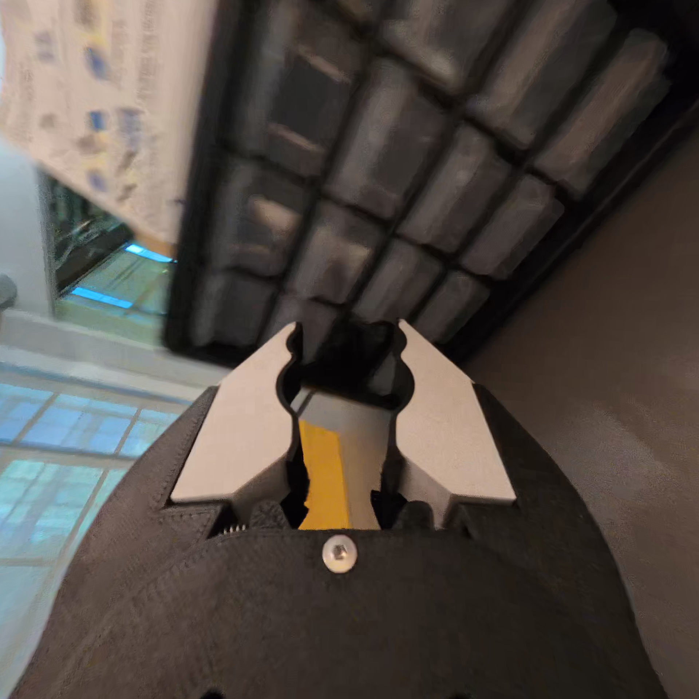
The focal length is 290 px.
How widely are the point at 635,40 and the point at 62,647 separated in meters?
0.254

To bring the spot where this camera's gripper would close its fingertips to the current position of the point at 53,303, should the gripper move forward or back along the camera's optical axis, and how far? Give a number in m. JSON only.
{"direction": "forward", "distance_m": 2.567}

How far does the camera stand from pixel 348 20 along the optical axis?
113 mm

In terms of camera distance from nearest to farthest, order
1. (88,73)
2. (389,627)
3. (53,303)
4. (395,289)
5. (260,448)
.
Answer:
(389,627) < (260,448) < (395,289) < (88,73) < (53,303)

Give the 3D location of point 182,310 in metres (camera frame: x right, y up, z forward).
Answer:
(-0.098, 0.023, 0.171)

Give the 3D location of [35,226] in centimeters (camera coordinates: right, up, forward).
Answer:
(-246.1, 96.7, 230.1)

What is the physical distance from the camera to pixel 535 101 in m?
0.137

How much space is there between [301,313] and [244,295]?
37mm

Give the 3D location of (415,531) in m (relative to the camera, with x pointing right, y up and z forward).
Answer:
(0.012, -0.034, 0.056)

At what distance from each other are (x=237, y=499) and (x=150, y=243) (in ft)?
1.562

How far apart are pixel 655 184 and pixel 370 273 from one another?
0.513 feet

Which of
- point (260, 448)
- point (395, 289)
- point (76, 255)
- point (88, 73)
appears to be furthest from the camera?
point (76, 255)

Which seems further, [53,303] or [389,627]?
[53,303]

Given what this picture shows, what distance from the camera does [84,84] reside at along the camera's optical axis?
0.345m

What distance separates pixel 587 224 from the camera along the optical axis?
16.7cm

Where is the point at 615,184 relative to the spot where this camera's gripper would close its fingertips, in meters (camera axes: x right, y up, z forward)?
(0.142, 0.074, 0.004)

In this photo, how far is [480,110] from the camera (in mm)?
136

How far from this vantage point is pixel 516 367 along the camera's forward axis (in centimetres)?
19.7

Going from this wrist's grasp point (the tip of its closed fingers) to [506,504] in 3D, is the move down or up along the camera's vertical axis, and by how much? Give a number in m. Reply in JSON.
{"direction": "down", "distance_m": 0.047}

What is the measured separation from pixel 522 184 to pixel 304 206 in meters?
0.118

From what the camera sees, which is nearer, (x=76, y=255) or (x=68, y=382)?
(x=68, y=382)

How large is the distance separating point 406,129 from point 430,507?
0.515 ft

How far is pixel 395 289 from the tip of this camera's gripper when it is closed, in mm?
52

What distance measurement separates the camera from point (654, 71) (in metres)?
0.126

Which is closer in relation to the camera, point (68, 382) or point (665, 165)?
point (665, 165)

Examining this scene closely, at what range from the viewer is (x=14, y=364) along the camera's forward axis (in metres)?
2.655

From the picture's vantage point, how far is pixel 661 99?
0.145m
